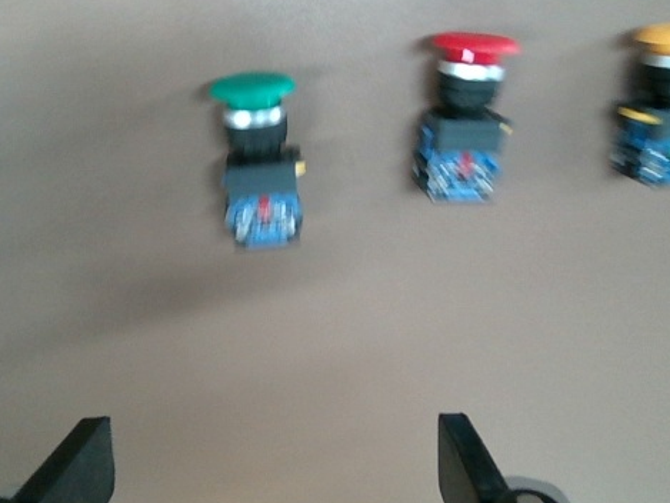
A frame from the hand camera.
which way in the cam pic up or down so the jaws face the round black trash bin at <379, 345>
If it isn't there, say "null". null
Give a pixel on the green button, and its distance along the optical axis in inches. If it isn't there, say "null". <256, 162>, 10.0 inches
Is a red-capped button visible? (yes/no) yes
